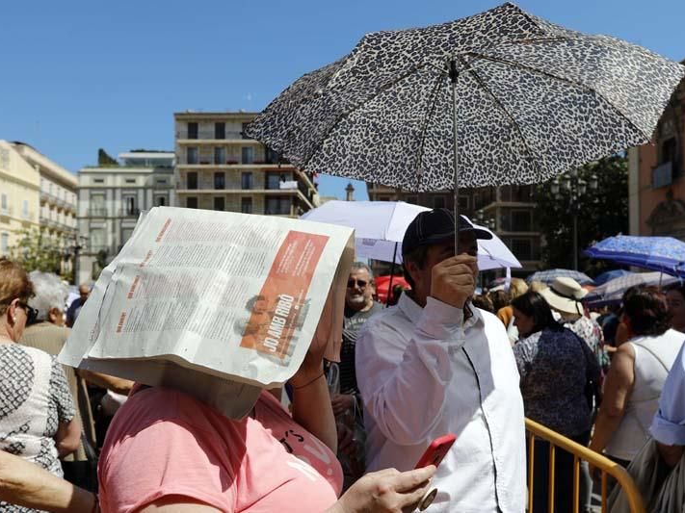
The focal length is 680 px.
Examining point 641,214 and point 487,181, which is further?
point 641,214

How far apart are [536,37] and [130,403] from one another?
5.29ft

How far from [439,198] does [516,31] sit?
1.68 meters

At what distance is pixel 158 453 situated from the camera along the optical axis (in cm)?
119

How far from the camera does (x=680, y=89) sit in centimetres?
2742

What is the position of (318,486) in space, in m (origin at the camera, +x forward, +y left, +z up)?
(1.40, 0.05, -0.47)

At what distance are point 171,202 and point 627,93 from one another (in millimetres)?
80043

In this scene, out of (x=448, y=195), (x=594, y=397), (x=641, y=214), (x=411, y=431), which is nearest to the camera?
(x=411, y=431)

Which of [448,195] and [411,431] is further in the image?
[448,195]

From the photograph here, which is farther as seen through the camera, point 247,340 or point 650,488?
point 650,488

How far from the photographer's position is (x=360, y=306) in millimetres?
5132

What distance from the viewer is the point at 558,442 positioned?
3.32m

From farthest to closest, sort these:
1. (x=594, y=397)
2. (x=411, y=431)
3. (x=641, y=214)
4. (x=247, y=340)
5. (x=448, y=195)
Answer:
(x=641, y=214) → (x=594, y=397) → (x=448, y=195) → (x=411, y=431) → (x=247, y=340)

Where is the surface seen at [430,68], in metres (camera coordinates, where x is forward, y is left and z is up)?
(2.73, -0.35, 0.75)

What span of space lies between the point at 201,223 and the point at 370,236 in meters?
3.79

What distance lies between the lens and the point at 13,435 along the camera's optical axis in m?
2.71

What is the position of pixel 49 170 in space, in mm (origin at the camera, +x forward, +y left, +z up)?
(72582, 30995, 9076)

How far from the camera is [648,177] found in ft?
102

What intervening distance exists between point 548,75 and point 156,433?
2039 millimetres

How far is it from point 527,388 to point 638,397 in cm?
98

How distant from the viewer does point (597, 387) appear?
5.25 m

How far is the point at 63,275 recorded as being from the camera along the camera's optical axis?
5179cm

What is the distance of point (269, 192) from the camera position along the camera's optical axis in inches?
2996
